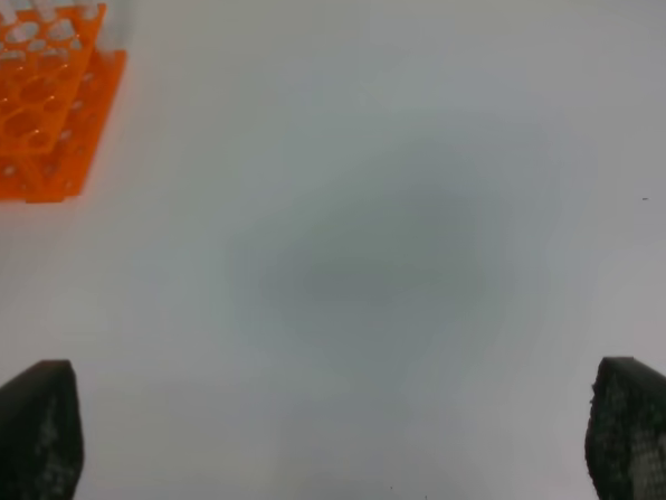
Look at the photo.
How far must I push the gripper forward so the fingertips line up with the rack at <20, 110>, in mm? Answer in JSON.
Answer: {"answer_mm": 395}
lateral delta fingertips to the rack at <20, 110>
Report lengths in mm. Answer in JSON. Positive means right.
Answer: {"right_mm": -201}
